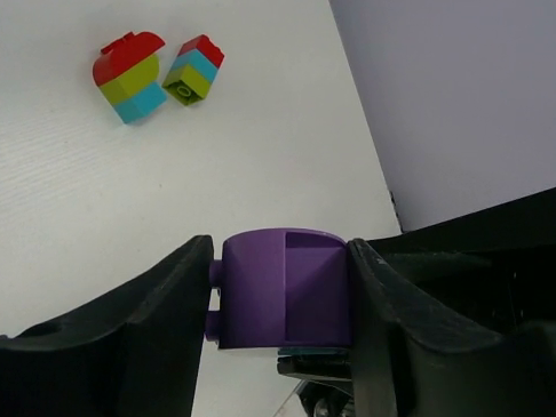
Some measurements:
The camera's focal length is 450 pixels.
From the camera's point of view, is the surface at x=384, y=217 more than 30 centimetres away? True or false? true
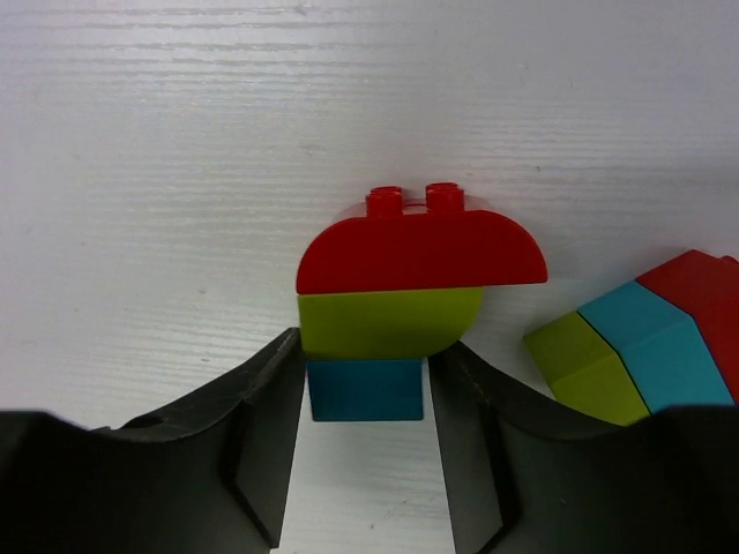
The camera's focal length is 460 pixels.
From the camera's point of view, is the surface at x=255, y=76 more than 20 centimetres away? True or false? false
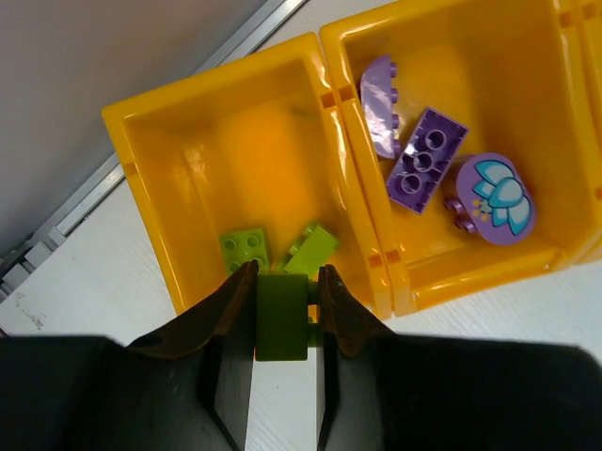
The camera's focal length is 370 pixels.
From the camera's point of view, is the surface at x=18, y=71 more than 7.4 centimetres away? True or false? true
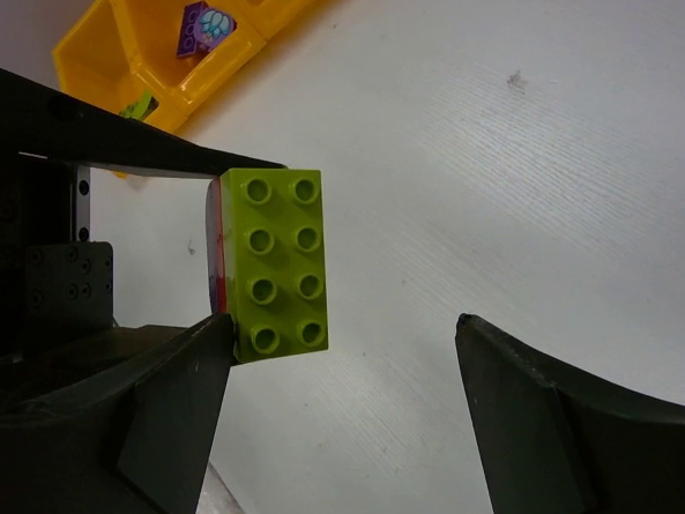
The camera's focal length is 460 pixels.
From the camera's point of view, is the surface at x=218, y=323 more than 5.7 centimetres away? True or false? true
